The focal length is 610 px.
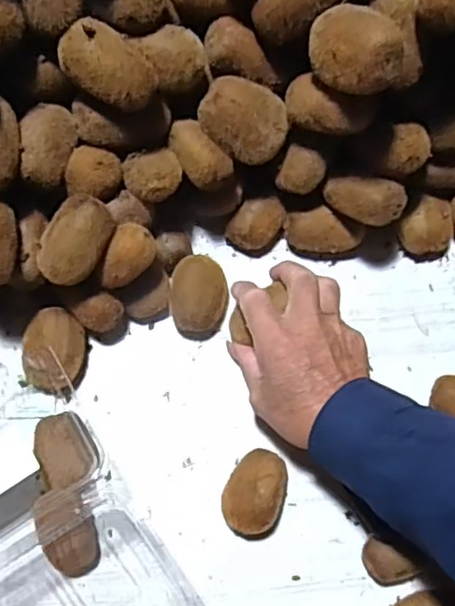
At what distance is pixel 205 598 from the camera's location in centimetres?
46.1

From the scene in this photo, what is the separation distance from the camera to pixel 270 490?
45.8 cm

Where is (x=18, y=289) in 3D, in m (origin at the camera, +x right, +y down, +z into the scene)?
(-0.166, -0.010, 0.484)

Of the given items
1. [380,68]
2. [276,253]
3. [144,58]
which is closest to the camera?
[380,68]

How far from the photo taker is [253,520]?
0.448 meters

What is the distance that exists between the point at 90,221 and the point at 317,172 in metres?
0.181

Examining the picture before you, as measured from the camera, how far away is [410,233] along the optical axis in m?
0.539

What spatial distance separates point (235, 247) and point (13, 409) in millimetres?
234

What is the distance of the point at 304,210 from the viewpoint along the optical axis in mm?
532

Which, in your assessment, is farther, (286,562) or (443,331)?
(443,331)

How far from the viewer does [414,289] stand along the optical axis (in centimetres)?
54.9

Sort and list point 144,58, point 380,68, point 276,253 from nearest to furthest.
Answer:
1. point 380,68
2. point 144,58
3. point 276,253

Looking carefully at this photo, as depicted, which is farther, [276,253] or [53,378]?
[276,253]

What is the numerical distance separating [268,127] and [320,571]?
0.342 metres

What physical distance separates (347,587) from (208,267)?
27.6 cm

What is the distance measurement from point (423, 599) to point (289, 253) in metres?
0.294

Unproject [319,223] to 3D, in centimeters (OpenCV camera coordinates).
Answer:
(7.8, -6.7, 52.7)

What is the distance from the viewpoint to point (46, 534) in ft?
1.447

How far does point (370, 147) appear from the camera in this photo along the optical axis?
48.4 centimetres

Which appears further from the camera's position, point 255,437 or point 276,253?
point 276,253

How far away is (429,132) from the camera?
0.483m

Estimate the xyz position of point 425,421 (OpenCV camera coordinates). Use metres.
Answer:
(0.130, 0.078, 0.405)

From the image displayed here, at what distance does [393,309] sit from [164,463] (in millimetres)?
237
